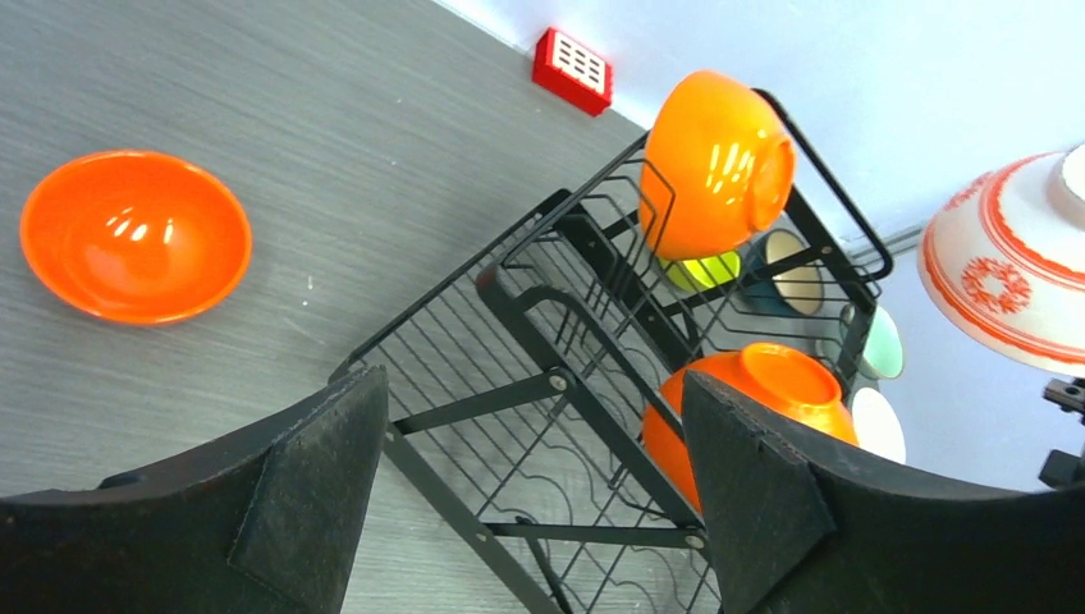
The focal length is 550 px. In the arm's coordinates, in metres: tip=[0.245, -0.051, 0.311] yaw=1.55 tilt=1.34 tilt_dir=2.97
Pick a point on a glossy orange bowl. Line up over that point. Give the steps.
Glossy orange bowl: pixel (717, 175)
Going straight down, the gripper lands at: (296, 486)
Error right in the picture ≈ 0.133 m
Error up in the picture ≈ 0.143 m
Picture right, in the arm's axes = (cos(yaw), sin(yaw)) = (cos(1.55), sin(1.55)) = (0.021, 1.000)
Picture up, in the arm's axes = (-sin(yaw), cos(yaw)) = (-1.000, 0.021)
Move = error right × picture right + error up × picture up = 0.133 × (0.021, 1.000) + 0.143 × (-1.000, 0.021) = (-0.140, 0.136) m
Goal = tip + move = (0.245, -0.051) + (-0.140, 0.136) = (0.105, 0.085) m
Distance to move = √((-0.140)² + 0.136²) = 0.195 m
Lined up before moving (within 0.02 m)? 0.195 ≥ 0.02, so no
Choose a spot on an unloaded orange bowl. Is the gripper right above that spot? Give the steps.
Unloaded orange bowl: pixel (770, 371)
Going straight down, the gripper lands at: (296, 486)
Error right in the picture ≈ 0.151 m
Error up in the picture ≈ 0.036 m
Picture right, in the arm's axes = (cos(yaw), sin(yaw)) = (cos(1.55), sin(1.55)) = (0.021, 1.000)
Picture up, in the arm's axes = (-sin(yaw), cos(yaw)) = (-1.000, 0.021)
Move = error right × picture right + error up × picture up = 0.151 × (0.021, 1.000) + 0.036 × (-1.000, 0.021) = (-0.033, 0.152) m
Goal = tip + move = (0.245, -0.051) + (-0.033, 0.152) = (0.212, 0.101) m
Distance to move = √((-0.033)² + 0.152²) = 0.156 m
Lined up (within 0.02 m)? 0.156 ≥ 0.02, so no
